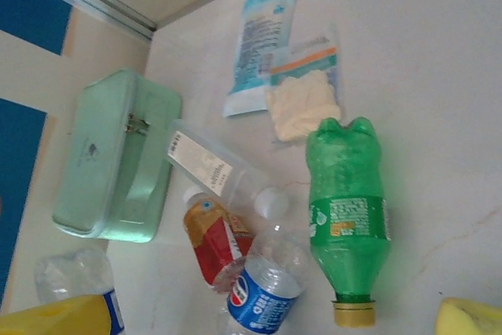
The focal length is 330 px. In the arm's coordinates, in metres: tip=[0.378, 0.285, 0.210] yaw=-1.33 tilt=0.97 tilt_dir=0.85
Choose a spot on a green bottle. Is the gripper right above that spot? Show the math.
Green bottle: at (346, 219)
Spot straight below the gripper: (446, 297)
Error right in the image ~ -0.046 m
Error up in the image ~ 0.053 m
Image right, in the arm's axes = (cos(yaw), sin(yaw)) = (cos(-1.33), sin(-1.33)) = (0.238, -0.971)
Image up, in the arm's axes = (-sin(yaw), cos(yaw)) = (0.971, 0.238)
Move = error right * image right + error up * image up = -0.046 * (0.238, -0.971) + 0.053 * (0.971, 0.238) = (0.041, 0.057) m
Target = tip + move = (0.378, 0.285) + (0.041, 0.057) = (0.419, 0.342) m
Distance to move = sqrt(0.041**2 + 0.057**2) = 0.070 m
Lined up (within 0.02 m)? 0.070 >= 0.02, so no
